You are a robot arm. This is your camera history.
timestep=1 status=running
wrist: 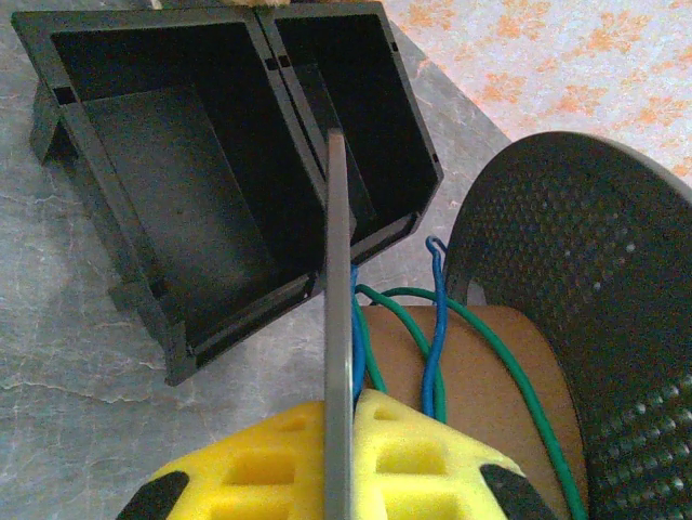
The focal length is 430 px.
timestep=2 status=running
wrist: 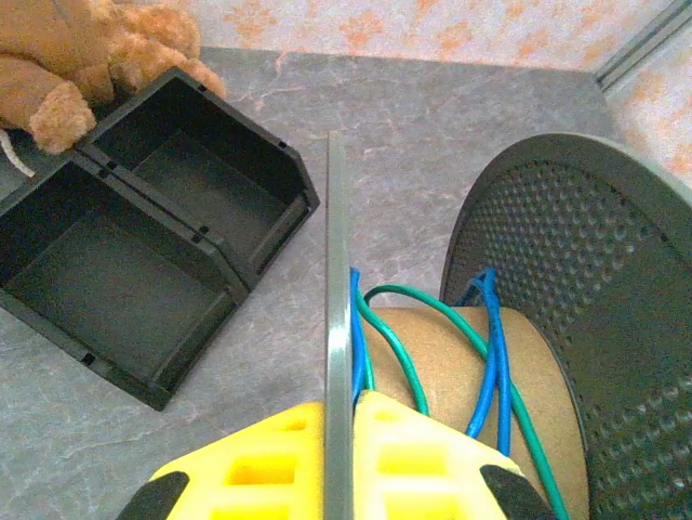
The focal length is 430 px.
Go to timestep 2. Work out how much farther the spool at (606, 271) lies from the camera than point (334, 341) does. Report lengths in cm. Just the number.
5.0

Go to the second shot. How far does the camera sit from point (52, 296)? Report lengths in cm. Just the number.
35.9

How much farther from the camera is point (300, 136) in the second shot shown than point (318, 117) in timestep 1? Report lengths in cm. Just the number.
13.2

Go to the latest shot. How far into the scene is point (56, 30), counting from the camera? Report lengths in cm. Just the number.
33.1

